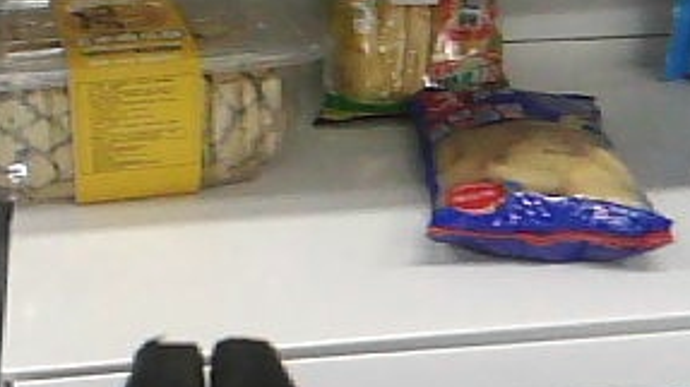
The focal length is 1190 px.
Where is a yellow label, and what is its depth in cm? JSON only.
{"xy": [138, 78], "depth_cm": 63.5}
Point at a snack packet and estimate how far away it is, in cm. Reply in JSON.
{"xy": [527, 179], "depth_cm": 61.1}
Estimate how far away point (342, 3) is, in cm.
77.9
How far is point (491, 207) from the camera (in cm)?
59.0
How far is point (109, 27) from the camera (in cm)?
68.0
